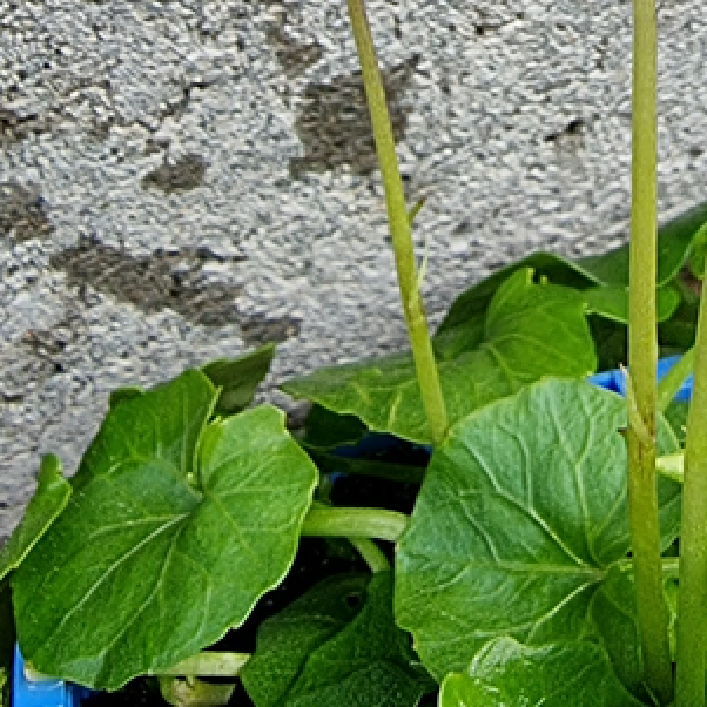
Please report the distance between the lens and the kidney-shaped leaf at x=163, y=536.
=> 217 millimetres.
